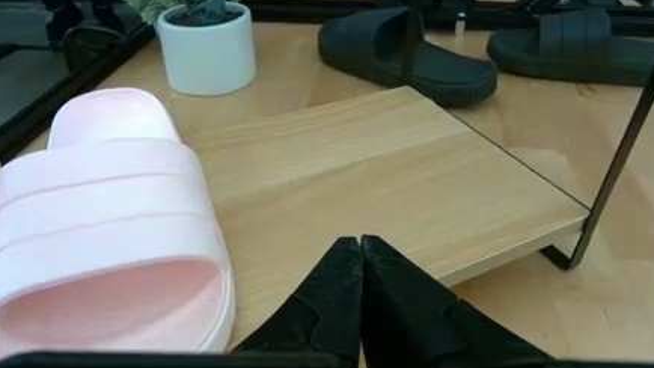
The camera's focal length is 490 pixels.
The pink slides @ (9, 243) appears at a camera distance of 20.0 centimetres.
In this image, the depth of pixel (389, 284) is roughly 8.0 centimetres.
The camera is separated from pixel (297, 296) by 7.5 centimetres.
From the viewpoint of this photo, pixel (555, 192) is 31.1 centimetres away.
